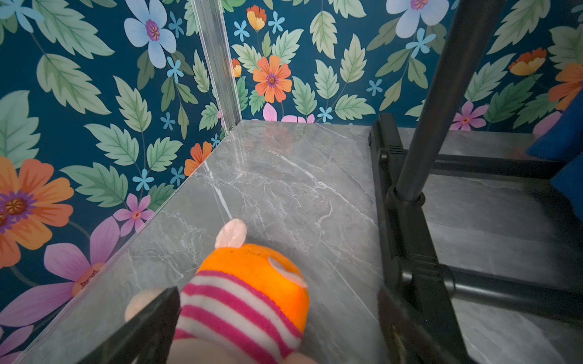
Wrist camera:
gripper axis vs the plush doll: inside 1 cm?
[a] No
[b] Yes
a
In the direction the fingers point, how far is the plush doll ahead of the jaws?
1.3 cm.
